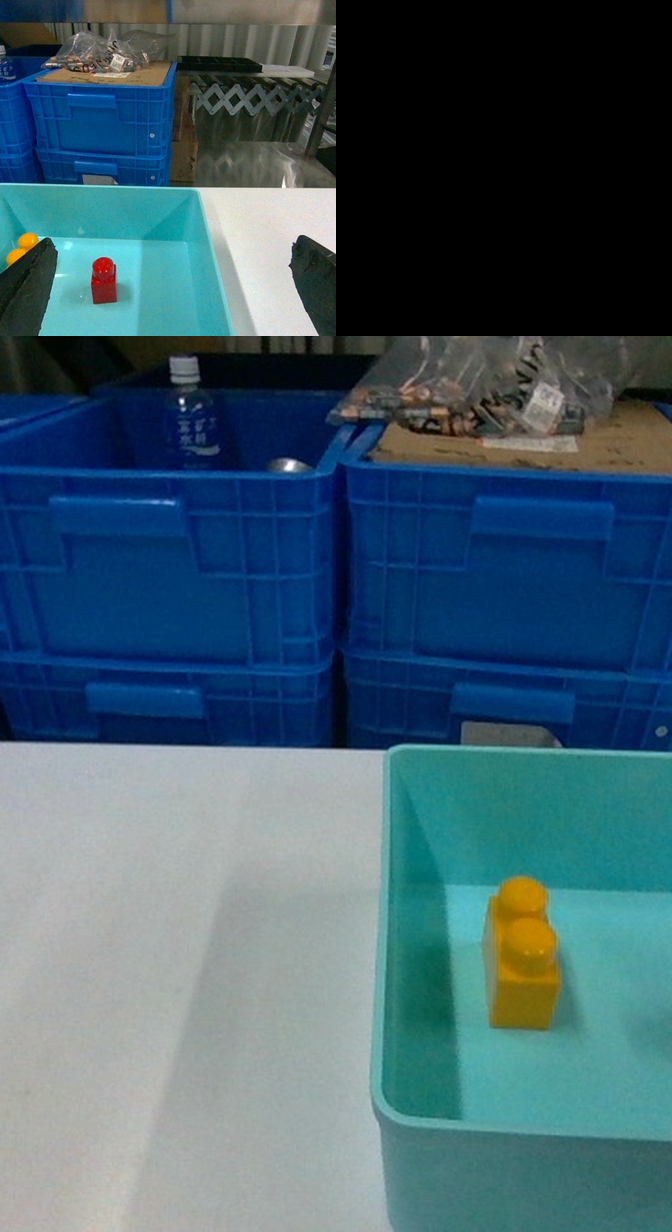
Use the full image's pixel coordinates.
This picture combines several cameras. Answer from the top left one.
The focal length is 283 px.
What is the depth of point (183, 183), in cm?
113.3
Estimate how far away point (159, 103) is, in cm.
58.8
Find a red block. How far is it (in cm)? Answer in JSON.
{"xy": [103, 282], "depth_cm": 34.6}
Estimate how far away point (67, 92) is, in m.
0.60
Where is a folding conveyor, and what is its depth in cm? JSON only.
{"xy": [246, 98], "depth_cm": 147.3}
